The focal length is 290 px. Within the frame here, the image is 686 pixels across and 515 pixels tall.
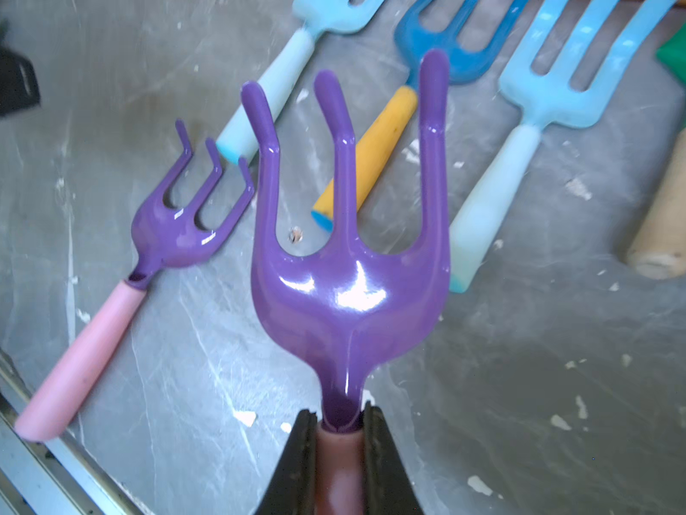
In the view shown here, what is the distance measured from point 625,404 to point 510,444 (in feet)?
0.21

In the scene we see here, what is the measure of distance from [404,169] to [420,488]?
0.18m

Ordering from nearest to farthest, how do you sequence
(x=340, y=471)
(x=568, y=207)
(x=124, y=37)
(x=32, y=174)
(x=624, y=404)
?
(x=340, y=471), (x=624, y=404), (x=568, y=207), (x=32, y=174), (x=124, y=37)

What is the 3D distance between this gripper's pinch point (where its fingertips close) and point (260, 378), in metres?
0.10

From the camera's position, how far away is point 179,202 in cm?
21.6

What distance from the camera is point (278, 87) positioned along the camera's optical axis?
0.677 feet

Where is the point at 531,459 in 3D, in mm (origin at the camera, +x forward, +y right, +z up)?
(162, 102, -103)

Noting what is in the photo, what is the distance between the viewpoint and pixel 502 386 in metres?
0.17

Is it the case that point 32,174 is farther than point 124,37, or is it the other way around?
point 124,37

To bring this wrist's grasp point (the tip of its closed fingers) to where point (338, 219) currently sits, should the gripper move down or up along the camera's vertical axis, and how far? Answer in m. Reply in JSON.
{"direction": "up", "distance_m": 0.063}

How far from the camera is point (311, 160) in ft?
0.70

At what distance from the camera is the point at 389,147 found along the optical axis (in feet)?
0.63

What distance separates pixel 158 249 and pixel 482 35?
280 millimetres

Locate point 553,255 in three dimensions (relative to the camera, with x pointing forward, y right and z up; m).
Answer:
(0.184, 0.129, 0.001)

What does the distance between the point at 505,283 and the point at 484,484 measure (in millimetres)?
106

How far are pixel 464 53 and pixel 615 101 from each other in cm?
10.4

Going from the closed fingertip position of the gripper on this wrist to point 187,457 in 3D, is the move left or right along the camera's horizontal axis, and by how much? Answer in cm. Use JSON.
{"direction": "left", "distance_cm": 9.5}

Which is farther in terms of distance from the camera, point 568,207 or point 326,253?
point 568,207

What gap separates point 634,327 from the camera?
172 millimetres

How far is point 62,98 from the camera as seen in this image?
0.824ft

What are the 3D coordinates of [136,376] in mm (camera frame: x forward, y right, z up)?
(191, -142, -76)

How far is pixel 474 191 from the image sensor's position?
0.578 feet

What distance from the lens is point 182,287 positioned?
20.2cm

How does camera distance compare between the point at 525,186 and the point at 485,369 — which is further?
the point at 525,186

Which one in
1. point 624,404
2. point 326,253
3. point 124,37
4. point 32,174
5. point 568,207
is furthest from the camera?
point 124,37

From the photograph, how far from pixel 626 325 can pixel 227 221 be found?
0.25 metres

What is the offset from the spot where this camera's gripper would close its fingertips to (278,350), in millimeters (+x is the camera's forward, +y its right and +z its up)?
(91, -38, -6)
